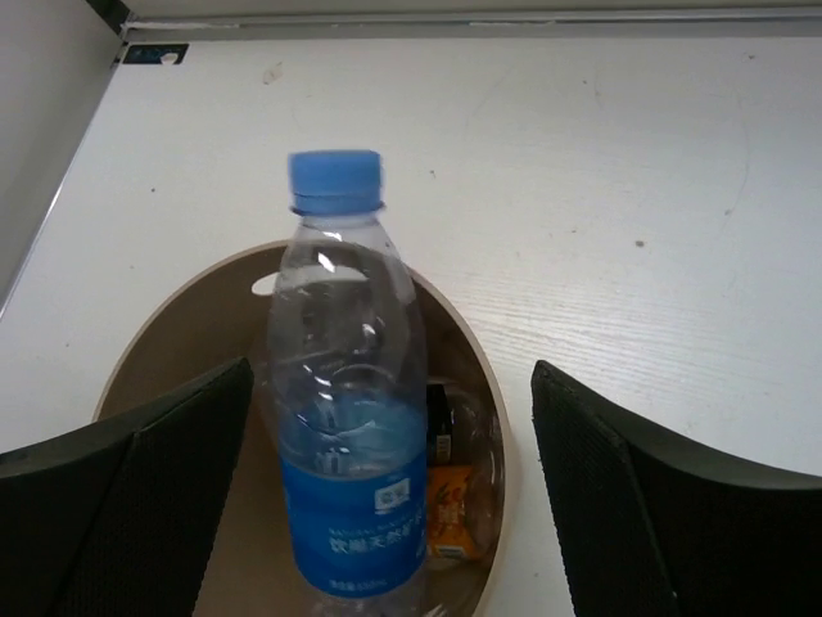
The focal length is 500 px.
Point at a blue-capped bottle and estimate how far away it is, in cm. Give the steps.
Position in the image: (347, 424)
Edge pixels: (272, 385), (425, 382)
Apparent span = √((425 − 272)² + (385 − 382)²) = 153 px
Actual span ≈ 6.1 cm
Distance = focal length × actual span / apparent span = 500 × 6.1 / 153 = 19.9 cm
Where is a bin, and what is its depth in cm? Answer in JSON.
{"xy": [193, 341], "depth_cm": 25.7}
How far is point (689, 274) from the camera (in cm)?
41.1
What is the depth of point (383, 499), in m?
0.20
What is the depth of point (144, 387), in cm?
24.3
